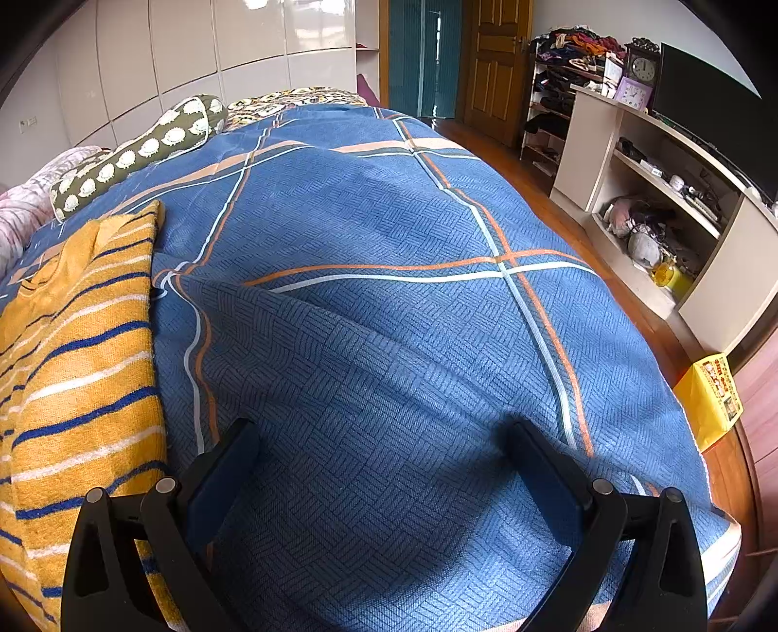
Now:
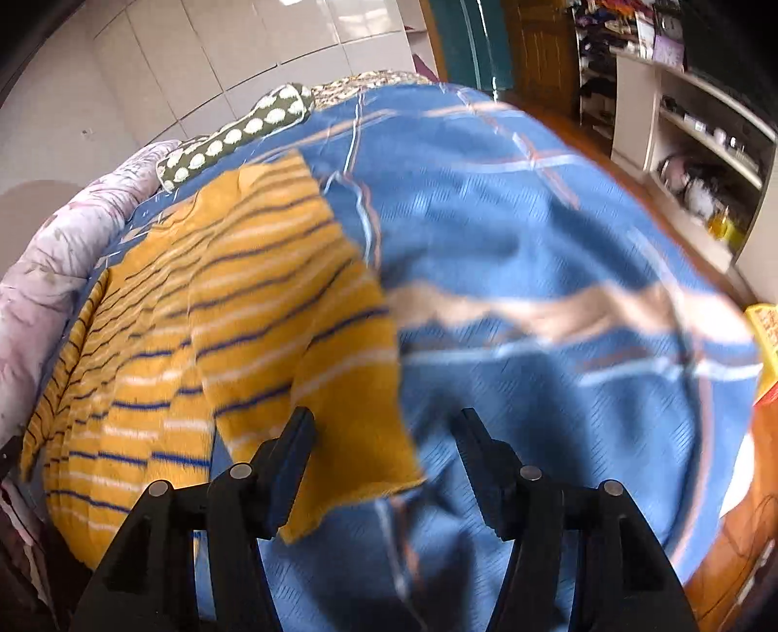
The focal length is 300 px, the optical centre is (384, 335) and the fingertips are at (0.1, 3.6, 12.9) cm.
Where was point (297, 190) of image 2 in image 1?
[118, 306]
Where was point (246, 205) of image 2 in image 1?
[66, 314]
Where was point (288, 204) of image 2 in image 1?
[101, 333]
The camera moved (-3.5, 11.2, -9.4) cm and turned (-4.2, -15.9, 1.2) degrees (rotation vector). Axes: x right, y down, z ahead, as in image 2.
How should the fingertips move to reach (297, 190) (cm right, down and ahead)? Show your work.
Match in image 1: (118, 306)
Lens distortion: too large to triangulate
Estimated depth ≈ 25.4 cm
Right of the camera ≈ -8.2 cm
Down from the camera ≈ -13.8 cm
Offset = (right, down, depth) − fingertips = (-8.2, -13.8, 25.4) − (0.1, 3.6, 12.9) = (-8.3, -17.4, 12.5) cm
Is that point where the fingertips would close? no
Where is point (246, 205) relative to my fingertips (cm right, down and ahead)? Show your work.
Match in image 1: (66, 314)
Lens distortion: too large to triangulate
Estimated depth ≈ 24.9 cm
Right of the camera ≈ -13.3 cm
Down from the camera ≈ -12.5 cm
Offset = (right, down, depth) − fingertips = (-13.3, -12.5, 24.9) − (0.1, 3.6, 12.9) = (-13.4, -16.1, 12.0) cm
Is that point where the fingertips would close? no
